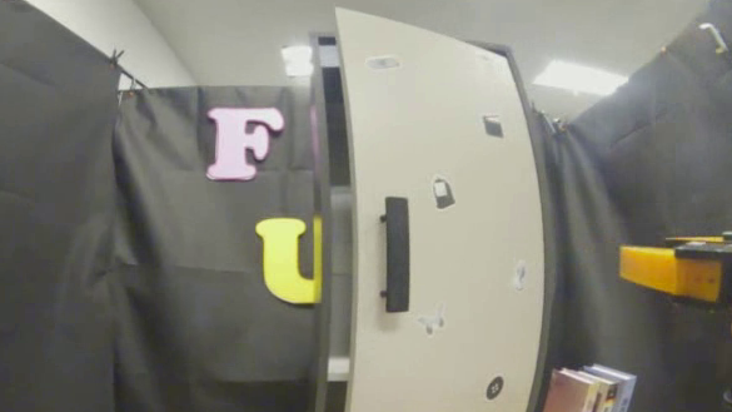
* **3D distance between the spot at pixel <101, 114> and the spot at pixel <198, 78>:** 2542 millimetres.
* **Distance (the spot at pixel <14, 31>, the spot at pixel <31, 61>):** 130 millimetres.
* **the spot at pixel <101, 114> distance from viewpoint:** 1171 millimetres.
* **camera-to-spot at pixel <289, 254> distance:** 1296 millimetres.
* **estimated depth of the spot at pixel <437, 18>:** 2680 millimetres.
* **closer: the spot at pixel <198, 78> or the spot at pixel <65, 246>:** The spot at pixel <65, 246>.
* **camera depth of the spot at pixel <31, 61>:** 802 millimetres.
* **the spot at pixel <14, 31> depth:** 715 millimetres.
